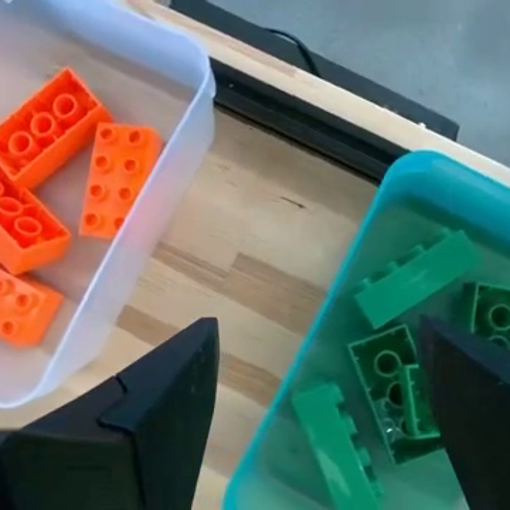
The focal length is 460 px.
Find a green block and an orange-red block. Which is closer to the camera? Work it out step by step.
Green block: at (427, 269), depth ≈ 23.1 cm
Orange-red block: at (46, 132), depth ≈ 26.0 cm
Compare the depths: 23.1 < 26.0
Answer: green block
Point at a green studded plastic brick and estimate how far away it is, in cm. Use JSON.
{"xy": [499, 306], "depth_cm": 23.1}
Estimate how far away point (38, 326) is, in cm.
25.2
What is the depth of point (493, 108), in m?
1.082
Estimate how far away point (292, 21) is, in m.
1.116
